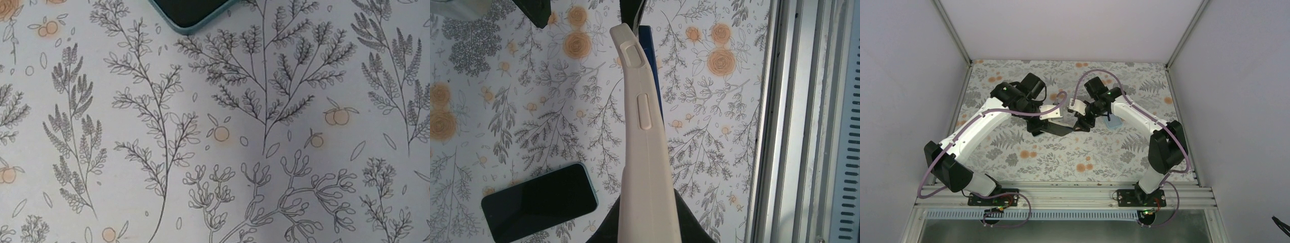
Depth estimate for point (132, 68), please. 24.3cm
Taking depth into account, what's the distance between point (35, 45) and point (387, 142)? 22.3cm
At what distance from the camera does point (35, 45) appear? 24.4cm
Tell me the distance from the camera to point (387, 142). 23.9cm
How much distance separates the camera from point (212, 117)? 23.8cm
In the actual world, point (336, 94) is how far from point (212, 117)? 7.4cm
